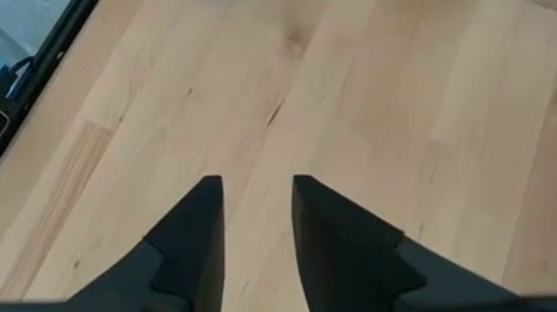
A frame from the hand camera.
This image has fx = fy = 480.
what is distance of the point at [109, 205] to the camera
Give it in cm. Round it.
45 cm.

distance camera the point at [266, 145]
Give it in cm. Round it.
48 cm.

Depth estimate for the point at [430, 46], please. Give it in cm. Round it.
52 cm.

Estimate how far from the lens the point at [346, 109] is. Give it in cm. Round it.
49 cm.

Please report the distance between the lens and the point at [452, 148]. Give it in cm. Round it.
49 cm.

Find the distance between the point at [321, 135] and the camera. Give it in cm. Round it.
48 cm.

